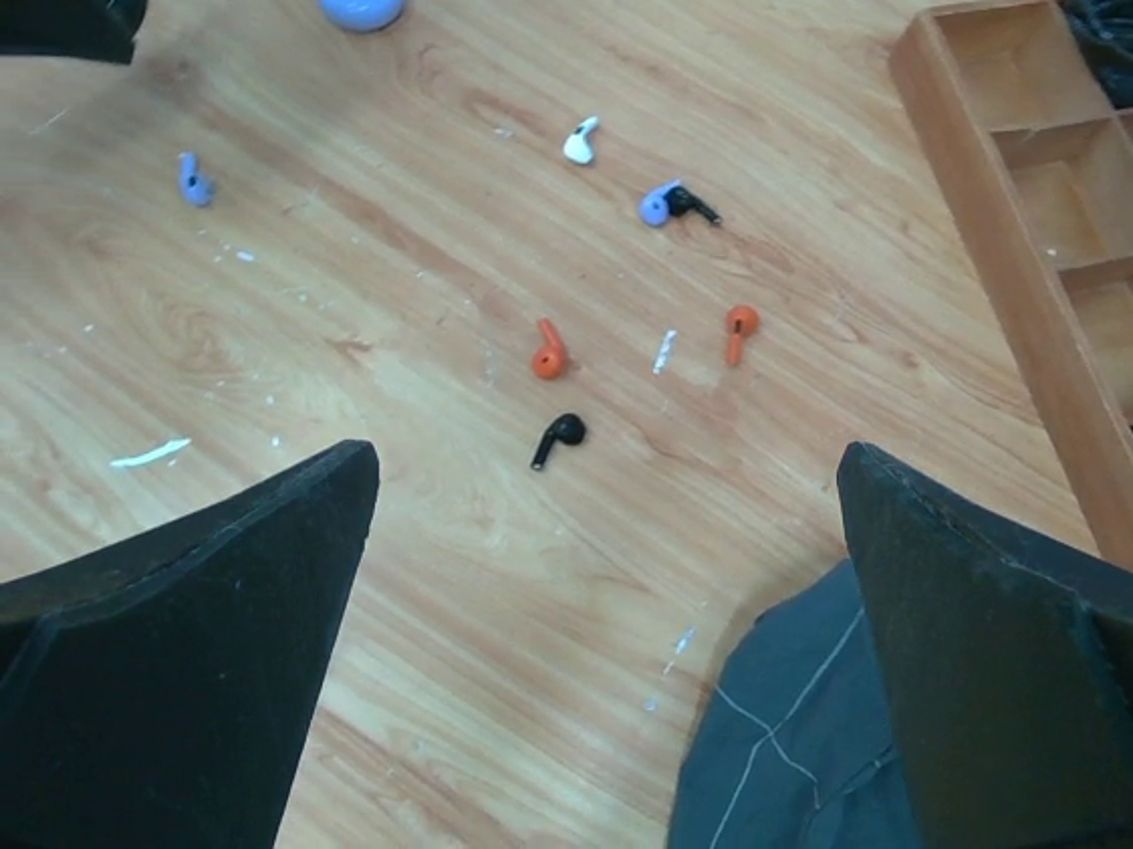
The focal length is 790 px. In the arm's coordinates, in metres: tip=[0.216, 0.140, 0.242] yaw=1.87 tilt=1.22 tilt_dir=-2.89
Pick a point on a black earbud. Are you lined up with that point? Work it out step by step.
Black earbud: pixel (567, 430)
Going straight down, the gripper lands at: (557, 573)
Offset right in the picture ≈ 0.002 m
Offset up in the picture ≈ 0.067 m
Picture right, in the arm's axes = (cos(yaw), sin(yaw)) = (cos(1.87), sin(1.87)) = (-0.295, 0.956)
Picture up, in the arm's axes = (-sin(yaw), cos(yaw)) = (-0.956, -0.295)
Move = offset right · picture right + offset up · picture up = 0.002 · (-0.295, 0.956) + 0.067 · (-0.956, -0.295) = (-0.065, -0.018) m
New position = tip + move = (0.216, 0.140) + (-0.065, -0.018) = (0.151, 0.122) m
Length of the move = √((-0.065)² + (-0.018)²) = 0.067 m
Lined up (within 0.02 m)? 0.067 ≥ 0.02, so no
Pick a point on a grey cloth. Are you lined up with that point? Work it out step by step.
Grey cloth: pixel (791, 767)
Going straight down, the gripper lands at: (557, 573)
Offset right in the picture ≈ 0.096 m
Offset up in the picture ≈ -0.079 m
Picture right, in the arm's axes = (cos(yaw), sin(yaw)) = (cos(1.87), sin(1.87)) = (-0.295, 0.956)
Picture up, in the arm's axes = (-sin(yaw), cos(yaw)) = (-0.956, -0.295)
Move = offset right · picture right + offset up · picture up = 0.096 · (-0.295, 0.956) + (-0.079) · (-0.956, -0.295) = (0.047, 0.115) m
New position = tip + move = (0.216, 0.140) + (0.047, 0.115) = (0.263, 0.255) m
Length of the move = √(0.047² + 0.115²) = 0.124 m
Lined up (within 0.02 m)? 0.124 ≥ 0.02, so no
